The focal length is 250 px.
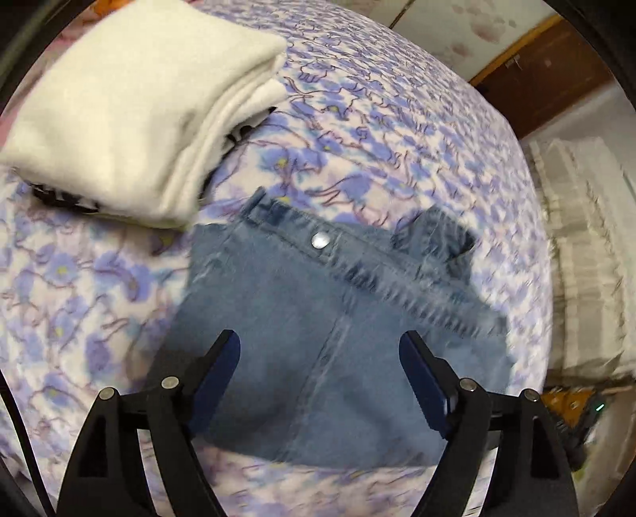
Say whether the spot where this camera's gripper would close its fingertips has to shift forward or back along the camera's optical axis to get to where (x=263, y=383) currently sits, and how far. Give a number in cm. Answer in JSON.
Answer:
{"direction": "forward", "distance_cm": 8.9}

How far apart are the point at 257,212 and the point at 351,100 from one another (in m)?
0.33

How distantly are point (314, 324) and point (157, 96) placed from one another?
267mm

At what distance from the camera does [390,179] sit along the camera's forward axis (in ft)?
1.19

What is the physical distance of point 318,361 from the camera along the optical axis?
24.7 centimetres

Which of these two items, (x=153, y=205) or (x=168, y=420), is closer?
(x=168, y=420)

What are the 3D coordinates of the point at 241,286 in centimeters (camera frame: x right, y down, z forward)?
(-7.5, 1.7, 23.8)

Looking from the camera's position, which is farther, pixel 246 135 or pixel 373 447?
pixel 246 135

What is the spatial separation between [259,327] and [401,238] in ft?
0.74

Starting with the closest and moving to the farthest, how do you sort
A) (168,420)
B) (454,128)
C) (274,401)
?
(168,420) < (274,401) < (454,128)

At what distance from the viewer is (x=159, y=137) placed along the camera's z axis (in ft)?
0.46

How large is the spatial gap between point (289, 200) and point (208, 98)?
0.576 feet

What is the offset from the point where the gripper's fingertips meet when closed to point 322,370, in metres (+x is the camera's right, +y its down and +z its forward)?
(0.005, 0.072, 0.116)

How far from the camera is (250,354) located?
0.729ft

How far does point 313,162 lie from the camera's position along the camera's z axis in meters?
0.33

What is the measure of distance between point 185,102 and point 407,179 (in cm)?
35.2

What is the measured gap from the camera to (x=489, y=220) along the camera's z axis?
47.1 cm

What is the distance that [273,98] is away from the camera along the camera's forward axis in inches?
9.82

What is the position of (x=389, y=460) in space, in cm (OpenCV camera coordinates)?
(9.7, 25.7, 24.5)

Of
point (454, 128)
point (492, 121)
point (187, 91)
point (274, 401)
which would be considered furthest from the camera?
point (492, 121)

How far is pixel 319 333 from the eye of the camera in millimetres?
256

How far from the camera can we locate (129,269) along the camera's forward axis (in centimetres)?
22.6

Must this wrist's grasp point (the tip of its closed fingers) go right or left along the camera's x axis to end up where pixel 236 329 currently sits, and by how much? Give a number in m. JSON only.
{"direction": "left", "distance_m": 0.078}

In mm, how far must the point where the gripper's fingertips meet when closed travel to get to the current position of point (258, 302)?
124

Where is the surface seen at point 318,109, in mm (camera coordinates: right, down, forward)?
(2, -269, 354)

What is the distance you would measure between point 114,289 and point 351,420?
0.32 metres

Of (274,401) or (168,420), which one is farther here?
(274,401)
